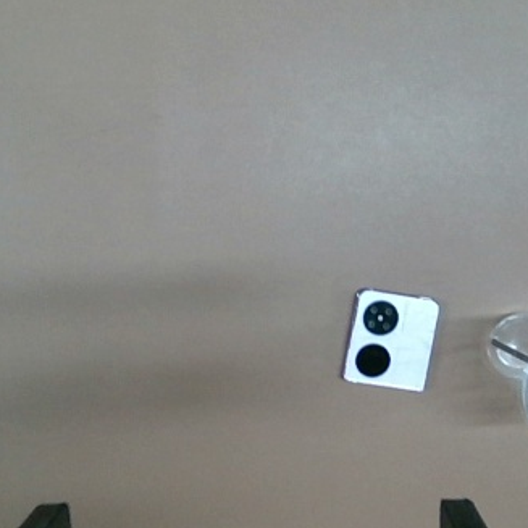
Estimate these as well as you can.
1. how much to nudge the hand left or right for the phone located at <393, 325>
(Unit: metres)
right 0.100
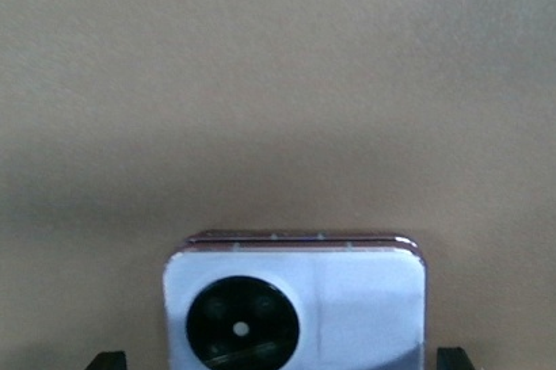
2. how much to nudge the hand left or right for the phone located at <294, 328>
(Unit: metres)
right 0.004
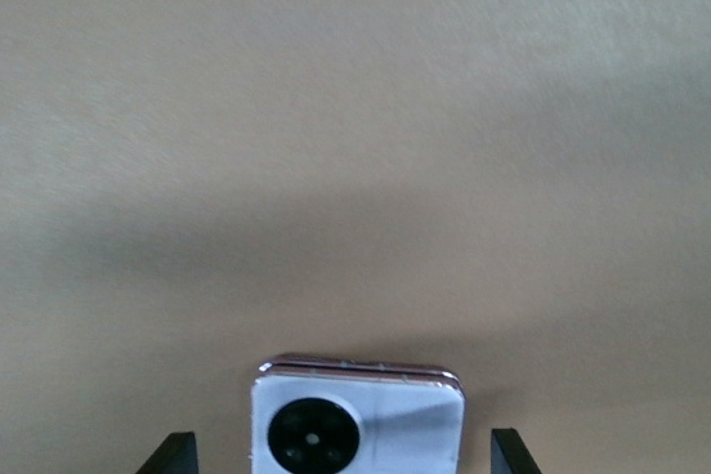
3. how much to nudge the hand left or right for the phone located at <356, 441>
(Unit: metres)
right 0.004
